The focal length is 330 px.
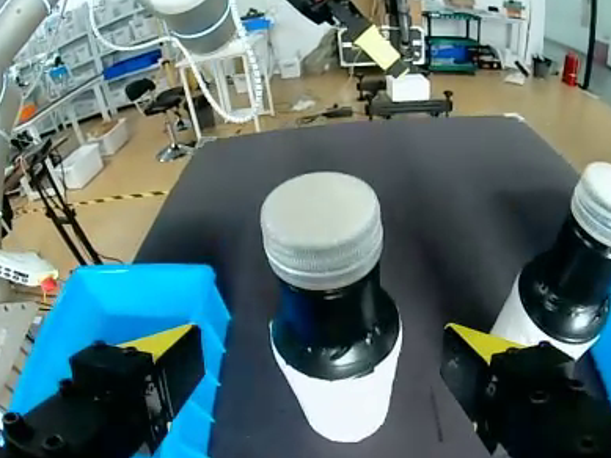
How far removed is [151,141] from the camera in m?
2.644

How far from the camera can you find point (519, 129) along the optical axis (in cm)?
53.8

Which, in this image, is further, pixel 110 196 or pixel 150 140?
pixel 150 140

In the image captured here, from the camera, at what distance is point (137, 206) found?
1.891 meters

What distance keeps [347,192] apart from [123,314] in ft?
1.039

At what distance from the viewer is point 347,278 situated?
0.099 m

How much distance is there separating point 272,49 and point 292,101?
1.230m

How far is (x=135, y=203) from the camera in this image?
1.928 meters

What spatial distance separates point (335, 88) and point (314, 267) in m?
3.287

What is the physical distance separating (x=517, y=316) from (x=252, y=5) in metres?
4.185

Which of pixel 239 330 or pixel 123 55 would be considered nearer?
pixel 239 330

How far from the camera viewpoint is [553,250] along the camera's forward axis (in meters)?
0.129

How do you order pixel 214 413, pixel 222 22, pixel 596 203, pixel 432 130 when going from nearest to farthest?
pixel 596 203 → pixel 214 413 → pixel 222 22 → pixel 432 130

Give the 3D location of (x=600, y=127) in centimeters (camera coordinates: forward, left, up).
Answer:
(193.2, -254.5, 86.7)

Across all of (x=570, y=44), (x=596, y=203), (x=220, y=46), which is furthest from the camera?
(x=570, y=44)

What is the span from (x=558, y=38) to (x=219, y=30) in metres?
4.777

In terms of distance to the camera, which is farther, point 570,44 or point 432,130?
point 570,44

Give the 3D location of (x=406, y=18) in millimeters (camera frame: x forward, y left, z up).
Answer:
(1927, -680, 1496)

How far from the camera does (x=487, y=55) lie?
321.5 cm

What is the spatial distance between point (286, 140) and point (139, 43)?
12.762 feet

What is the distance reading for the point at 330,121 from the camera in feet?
8.078

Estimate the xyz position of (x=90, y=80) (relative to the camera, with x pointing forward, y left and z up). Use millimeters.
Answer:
(2450, 2093, 1366)

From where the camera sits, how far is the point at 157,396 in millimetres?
80
